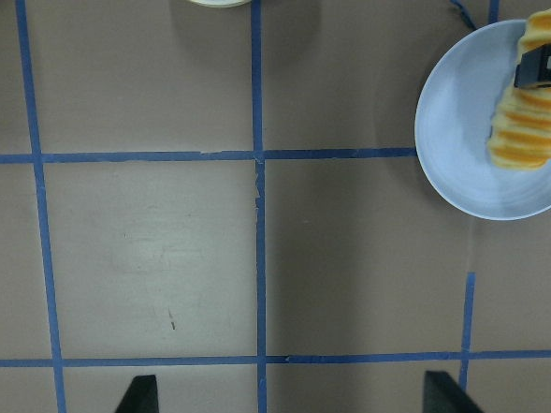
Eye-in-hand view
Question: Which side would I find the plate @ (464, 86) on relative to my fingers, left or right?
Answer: Right!

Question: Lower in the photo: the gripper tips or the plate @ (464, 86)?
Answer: The gripper tips are lower in the photo.

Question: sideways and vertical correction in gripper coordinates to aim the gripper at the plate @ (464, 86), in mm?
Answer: It's 207 millimeters to the right and 170 millimeters up.

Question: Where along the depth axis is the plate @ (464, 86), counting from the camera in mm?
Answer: Somewhere near 457 millimeters.

